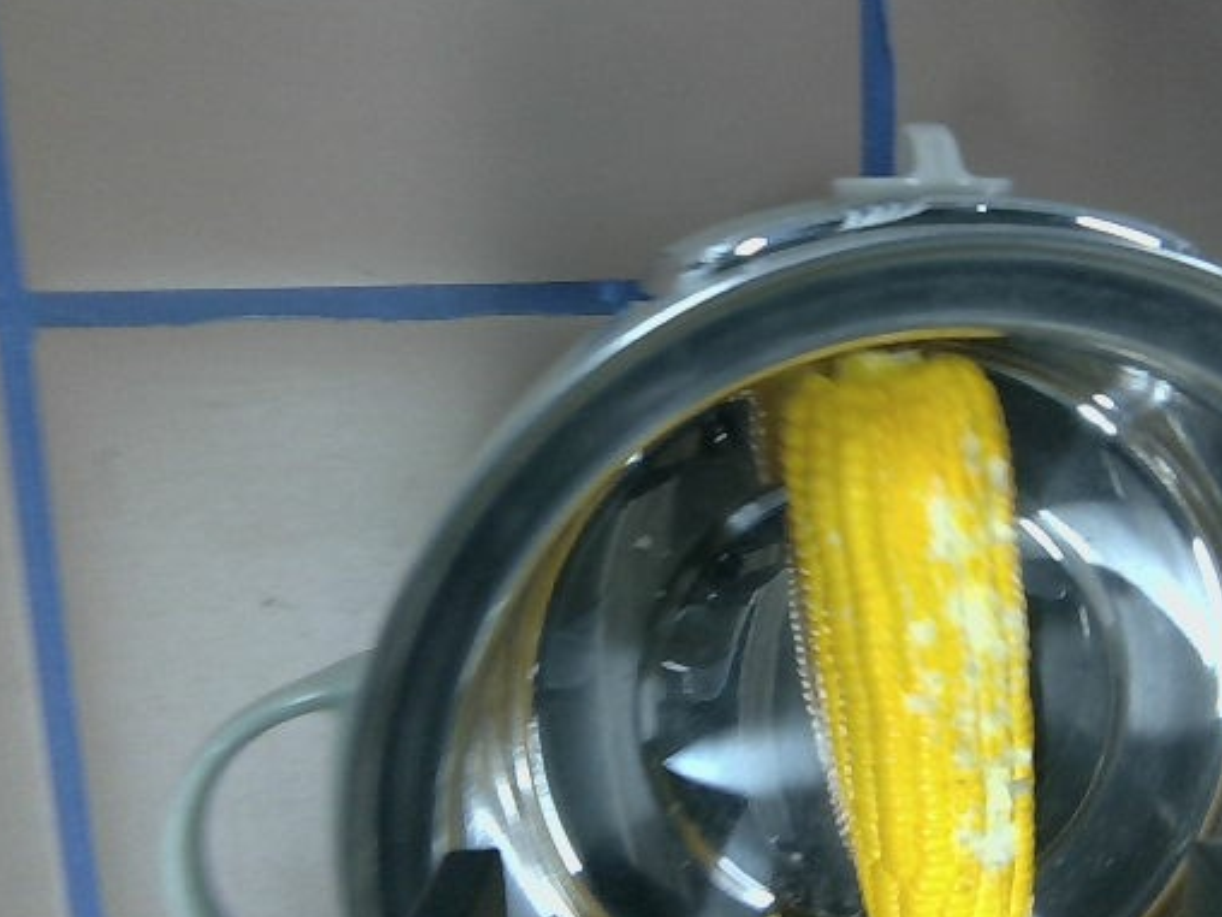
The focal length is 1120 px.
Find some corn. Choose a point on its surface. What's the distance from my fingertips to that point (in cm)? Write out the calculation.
Where the fingertips would meet: at (836, 871), depth ≈ 16.0 cm
Corn: at (891, 436), depth ≈ 25.0 cm
Ahead = object depth − fingertip depth = 25.0 − 16.0 = 9.0 cm
Right of the fingertips ≈ 1.9 cm
Down from the fingertips ≈ -6.5 cm
Straight-line distance = √(ahead² + right² + down²) = √(9.0² + 1.9² + (-6.5)²) = 11.3 cm
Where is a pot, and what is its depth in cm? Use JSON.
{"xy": [633, 730], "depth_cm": 30.5}
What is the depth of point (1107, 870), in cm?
31.1
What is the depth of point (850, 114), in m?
0.333
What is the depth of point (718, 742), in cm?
30.9
